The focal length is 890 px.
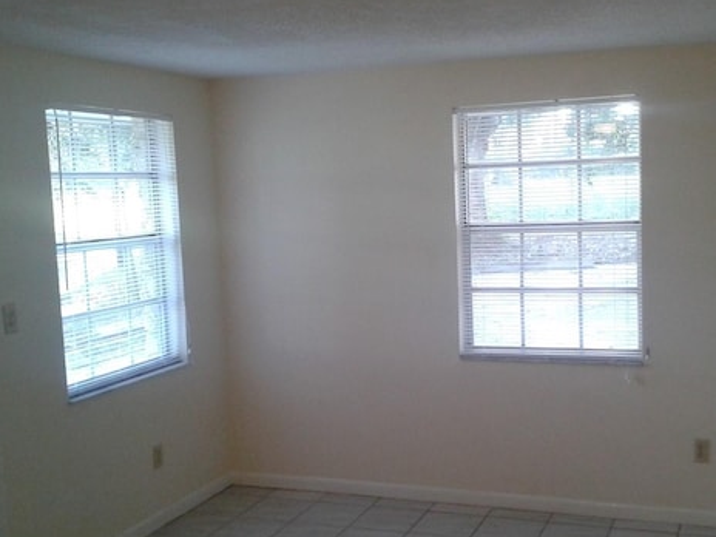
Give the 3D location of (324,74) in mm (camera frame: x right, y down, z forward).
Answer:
(-172, -1012, 4691)

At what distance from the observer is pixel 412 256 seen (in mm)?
4614

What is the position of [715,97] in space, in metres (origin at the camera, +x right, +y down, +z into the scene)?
(1.63, -0.78, 3.99)

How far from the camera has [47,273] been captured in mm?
3809

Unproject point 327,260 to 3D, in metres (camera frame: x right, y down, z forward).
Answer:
(-0.16, -0.05, 4.80)

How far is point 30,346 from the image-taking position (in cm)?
372

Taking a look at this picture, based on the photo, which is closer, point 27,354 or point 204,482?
point 27,354

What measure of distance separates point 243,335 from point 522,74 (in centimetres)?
209

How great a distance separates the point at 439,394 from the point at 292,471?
100cm

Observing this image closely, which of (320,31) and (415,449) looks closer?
(320,31)

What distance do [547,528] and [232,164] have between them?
99.7 inches

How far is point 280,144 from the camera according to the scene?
15.9ft

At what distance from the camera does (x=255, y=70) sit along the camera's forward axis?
4530mm

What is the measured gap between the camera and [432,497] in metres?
4.68

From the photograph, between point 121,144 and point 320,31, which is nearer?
point 320,31

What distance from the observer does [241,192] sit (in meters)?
4.96

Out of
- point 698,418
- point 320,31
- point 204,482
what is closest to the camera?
point 320,31

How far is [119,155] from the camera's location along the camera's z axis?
4.27m

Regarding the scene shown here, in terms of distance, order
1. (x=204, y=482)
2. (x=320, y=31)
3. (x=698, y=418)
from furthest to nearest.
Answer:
(x=204, y=482)
(x=698, y=418)
(x=320, y=31)

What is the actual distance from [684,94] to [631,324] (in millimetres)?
1105

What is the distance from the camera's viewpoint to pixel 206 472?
4918 mm

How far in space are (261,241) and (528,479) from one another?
1.91 metres

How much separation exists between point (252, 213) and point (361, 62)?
110 centimetres
